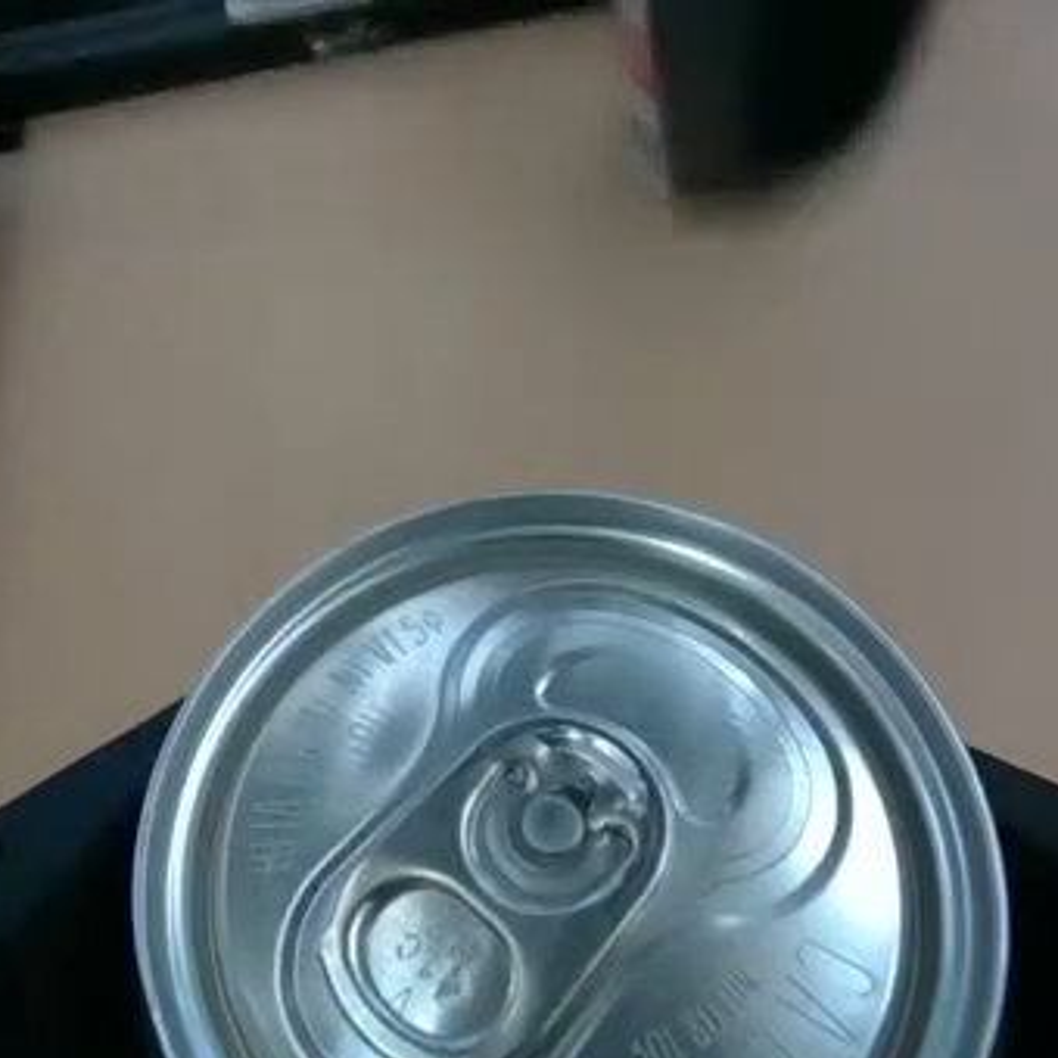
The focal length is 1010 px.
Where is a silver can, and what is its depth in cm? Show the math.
Pixel: (571, 869)
Edge pixels: (147, 807), (984, 807)
Size in pixels = 984 - 147 = 837 px
Physical size ~ 5.8 cm
Distance = focal length * physical size / size in pixels = 1010 * 5.8 / 837 = 7.0 cm
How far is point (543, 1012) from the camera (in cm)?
6.7
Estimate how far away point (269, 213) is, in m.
0.284
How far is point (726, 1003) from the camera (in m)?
0.066
